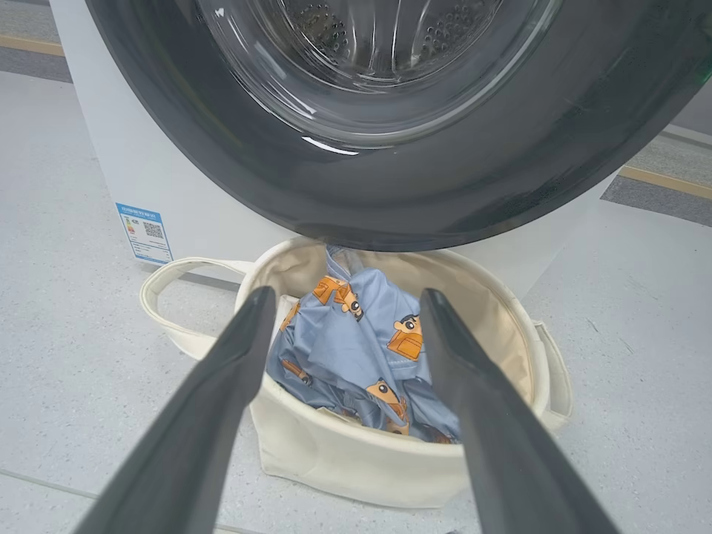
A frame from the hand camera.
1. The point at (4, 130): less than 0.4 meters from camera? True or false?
false
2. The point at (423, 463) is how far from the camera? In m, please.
Around 0.308 meters.
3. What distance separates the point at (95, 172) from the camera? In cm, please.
About 82.0 centimeters.
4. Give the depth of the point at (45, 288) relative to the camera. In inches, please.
It's about 23.2 inches away.
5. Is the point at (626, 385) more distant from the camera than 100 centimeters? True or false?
false
